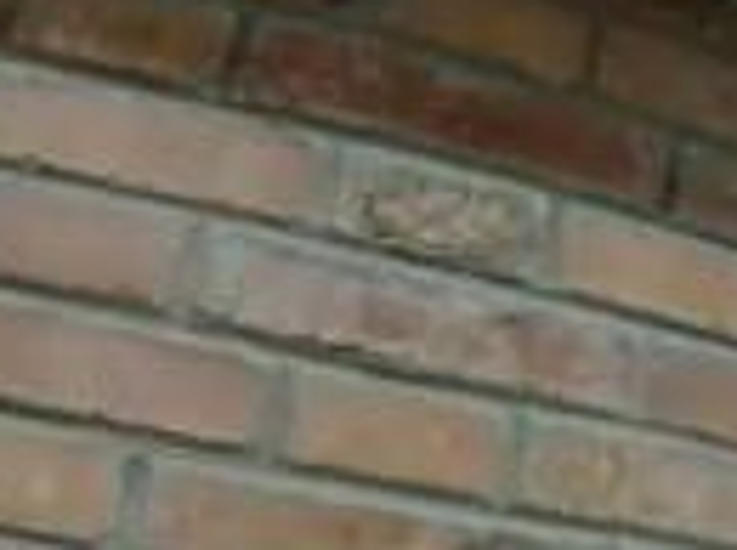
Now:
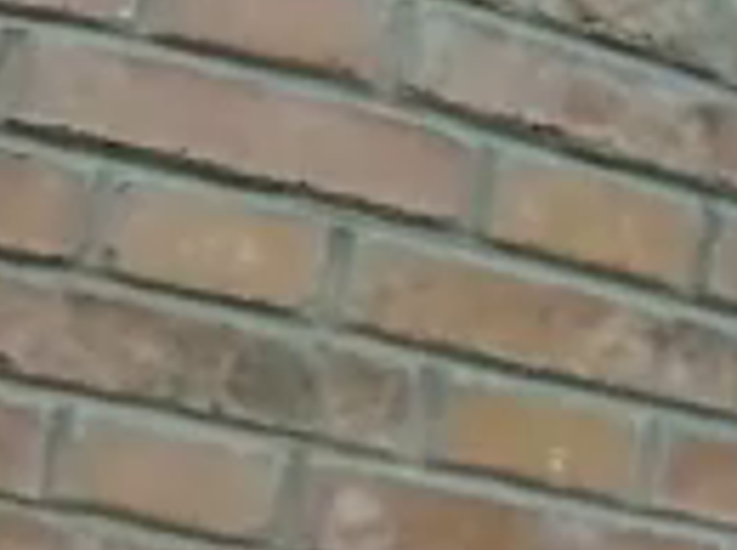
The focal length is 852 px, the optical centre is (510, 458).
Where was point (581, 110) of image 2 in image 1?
[379, 326]
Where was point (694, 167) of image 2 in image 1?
[500, 375]
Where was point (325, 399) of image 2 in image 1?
out of view
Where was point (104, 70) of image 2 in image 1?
out of view
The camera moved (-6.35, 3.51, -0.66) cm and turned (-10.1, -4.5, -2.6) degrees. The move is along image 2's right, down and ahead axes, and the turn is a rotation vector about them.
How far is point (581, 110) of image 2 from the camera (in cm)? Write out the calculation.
In image 1: (379, 326)
Lens distortion: too large to triangulate
Depth ≈ 41.3 cm
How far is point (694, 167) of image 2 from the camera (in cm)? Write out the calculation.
In image 1: (500, 375)
Lens distortion: too large to triangulate
Depth ≈ 42.9 cm
